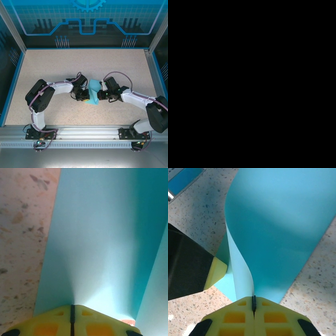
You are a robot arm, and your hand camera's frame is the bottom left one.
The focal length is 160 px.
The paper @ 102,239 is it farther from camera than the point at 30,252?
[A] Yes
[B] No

[A]

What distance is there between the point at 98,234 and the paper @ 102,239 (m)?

0.004 m

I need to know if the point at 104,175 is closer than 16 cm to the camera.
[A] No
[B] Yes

[B]

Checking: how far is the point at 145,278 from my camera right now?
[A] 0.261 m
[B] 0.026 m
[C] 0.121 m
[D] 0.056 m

[C]

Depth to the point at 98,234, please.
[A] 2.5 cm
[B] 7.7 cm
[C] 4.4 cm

[B]

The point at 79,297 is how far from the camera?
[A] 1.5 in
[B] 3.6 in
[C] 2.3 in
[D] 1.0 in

[B]

